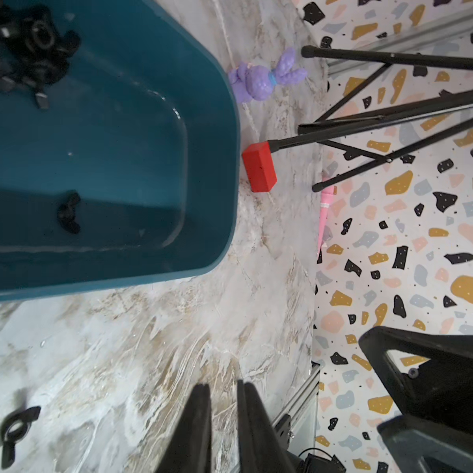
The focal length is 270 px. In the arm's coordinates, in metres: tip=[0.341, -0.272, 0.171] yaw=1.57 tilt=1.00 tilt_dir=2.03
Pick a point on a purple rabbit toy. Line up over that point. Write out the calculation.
Purple rabbit toy: pixel (255, 81)
Spot straight below the gripper: (45, 312)
Gap right in the picture ~ 0.201 m
Gap up in the picture ~ 0.205 m
Picture right, in the arm's axes = (cos(yaw), sin(yaw)) = (cos(1.57), sin(1.57)) = (0.001, 1.000)
Picture up, in the arm's axes = (-sin(yaw), cos(yaw)) = (-1.000, 0.001)
Move = gap right * picture right + gap up * picture up = 0.201 * (0.001, 1.000) + 0.205 * (-1.000, 0.001) = (-0.205, 0.201) m
New position = tip + move = (0.341, -0.272) + (-0.205, 0.201) = (0.136, -0.071) m
Length of the move = sqrt((-0.205)**2 + 0.201**2) = 0.287 m
Lined up already (within 0.02 m)? 0.287 >= 0.02, so no
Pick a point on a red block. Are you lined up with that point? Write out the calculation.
Red block: pixel (257, 156)
Spot straight below the gripper: (45, 312)
Gap right in the picture ~ 0.238 m
Gap up in the picture ~ 0.136 m
Picture right, in the arm's axes = (cos(yaw), sin(yaw)) = (cos(1.57), sin(1.57)) = (0.001, 1.000)
Picture up, in the arm's axes = (-sin(yaw), cos(yaw)) = (-1.000, 0.001)
Move = gap right * picture right + gap up * picture up = 0.238 * (0.001, 1.000) + 0.136 * (-1.000, 0.001) = (-0.136, 0.238) m
New position = tip + move = (0.341, -0.272) + (-0.136, 0.238) = (0.205, -0.034) m
Length of the move = sqrt((-0.136)**2 + 0.238**2) = 0.274 m
Lined up (within 0.02 m)? 0.274 >= 0.02, so no
